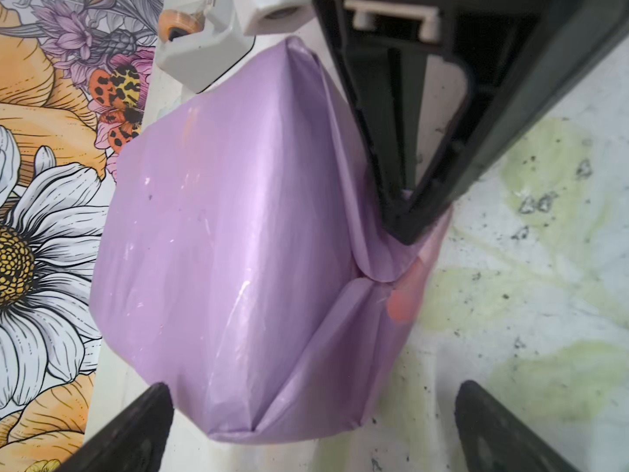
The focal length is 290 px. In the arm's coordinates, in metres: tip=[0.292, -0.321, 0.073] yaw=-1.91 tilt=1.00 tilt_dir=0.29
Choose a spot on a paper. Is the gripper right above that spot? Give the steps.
Paper: at (224, 235)
Going straight down, the gripper lands at: (313, 403)
Gap right in the picture ~ -0.018 m
Gap up in the picture ~ 0.051 m
Picture right, in the arm's axes = (cos(yaw), sin(yaw)) = (cos(-1.91), sin(-1.91)) = (-0.333, -0.943)
Picture up, in the arm's axes = (-sin(yaw), cos(yaw)) = (0.943, -0.333)
Move = gap right * picture right + gap up * picture up = -0.018 * (-0.333, -0.943) + 0.051 * (0.943, -0.333) = (0.054, 0.000) m
Target = tip + move = (0.292, -0.321) + (0.054, 0.000) = (0.346, -0.321) m
Length of the move = sqrt(0.054**2 + 0.000**2) = 0.054 m
Lined up (within 0.02 m)? 0.054 >= 0.02, so no
